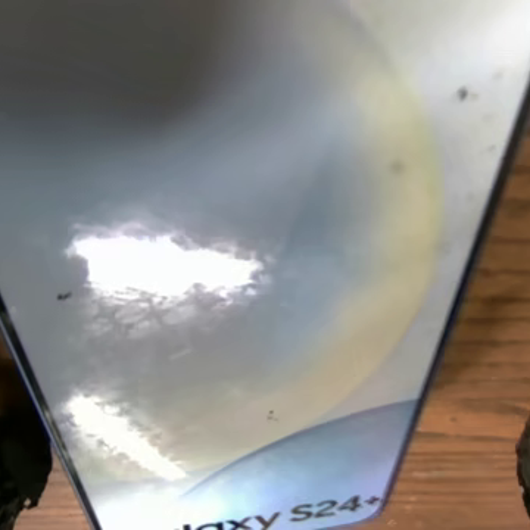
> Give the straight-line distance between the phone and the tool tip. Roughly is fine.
2 inches
